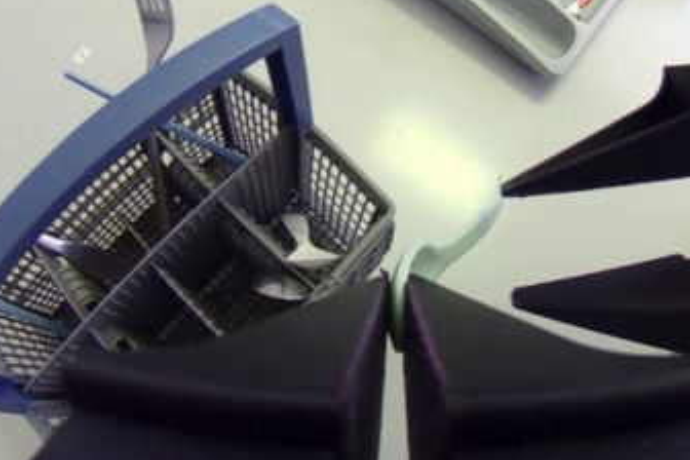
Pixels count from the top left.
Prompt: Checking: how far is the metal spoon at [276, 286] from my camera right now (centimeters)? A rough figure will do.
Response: The z-distance from the camera to the metal spoon at [276, 286] is 22cm.

